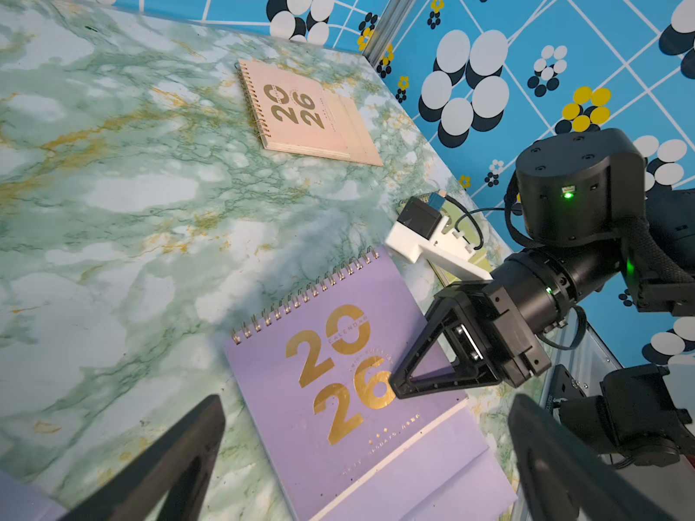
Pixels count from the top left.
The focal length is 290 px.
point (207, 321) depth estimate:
26 centimeters
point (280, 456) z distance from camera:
22 centimeters
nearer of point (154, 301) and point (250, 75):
point (154, 301)
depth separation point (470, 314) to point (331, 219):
17 centimeters
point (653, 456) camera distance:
31 centimeters
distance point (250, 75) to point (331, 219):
23 centimeters
